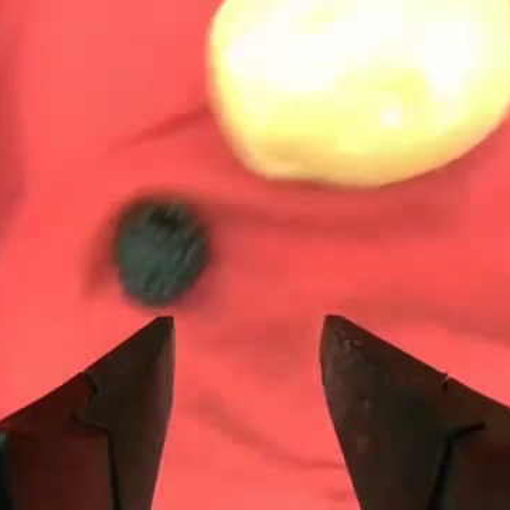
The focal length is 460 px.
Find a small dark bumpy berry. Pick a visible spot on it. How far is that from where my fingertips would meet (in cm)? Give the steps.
Where the fingertips would meet: pixel (245, 340), depth ≈ 11.0 cm
Small dark bumpy berry: pixel (162, 252), depth ≈ 11.8 cm
Ahead = object depth - fingertip depth = 11.8 - 11.0 = 0.8 cm
Right of the fingertips ≈ -2.0 cm
Down from the fingertips ≈ -2.1 cm
Distance = √(ahead² + right² + down²) = √(0.8² + (-2.0)² + (-2.1)²) = 3.0 cm
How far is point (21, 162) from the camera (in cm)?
12.8
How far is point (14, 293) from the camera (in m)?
0.132
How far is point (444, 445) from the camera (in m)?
0.058
